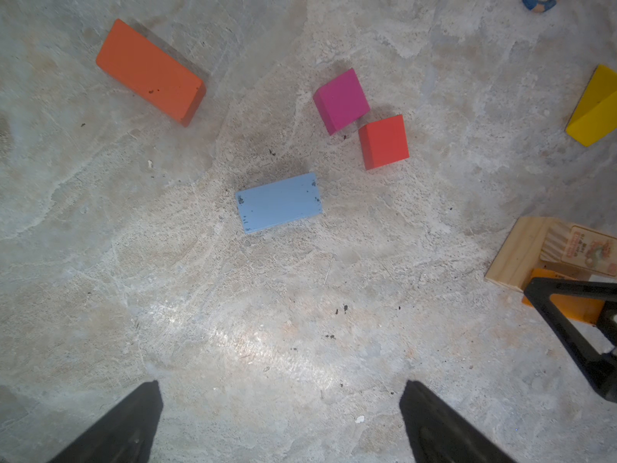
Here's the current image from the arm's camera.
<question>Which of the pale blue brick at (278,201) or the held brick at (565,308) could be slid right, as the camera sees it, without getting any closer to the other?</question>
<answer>the held brick</answer>
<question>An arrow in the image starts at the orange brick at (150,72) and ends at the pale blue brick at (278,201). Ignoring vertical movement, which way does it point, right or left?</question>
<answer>right</answer>
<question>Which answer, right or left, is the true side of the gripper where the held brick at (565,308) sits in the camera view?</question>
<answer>right</answer>
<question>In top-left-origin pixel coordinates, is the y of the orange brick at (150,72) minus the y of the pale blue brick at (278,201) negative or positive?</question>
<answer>negative</answer>
